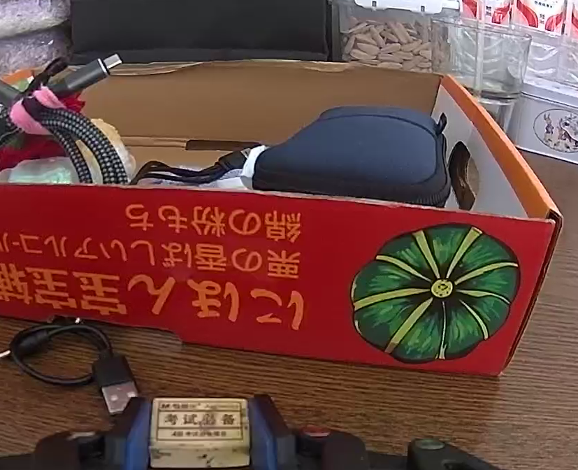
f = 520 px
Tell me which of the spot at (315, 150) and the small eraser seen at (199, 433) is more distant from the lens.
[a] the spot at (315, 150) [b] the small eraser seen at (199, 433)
[a]
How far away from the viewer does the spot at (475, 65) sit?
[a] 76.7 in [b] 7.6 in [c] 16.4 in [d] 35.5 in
[c]
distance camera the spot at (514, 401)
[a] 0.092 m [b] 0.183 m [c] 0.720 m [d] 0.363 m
[b]
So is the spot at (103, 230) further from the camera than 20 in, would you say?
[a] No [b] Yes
[a]
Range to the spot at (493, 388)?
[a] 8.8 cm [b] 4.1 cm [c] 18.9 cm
[c]
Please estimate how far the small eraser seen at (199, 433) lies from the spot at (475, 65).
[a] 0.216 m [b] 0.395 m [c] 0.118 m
[b]
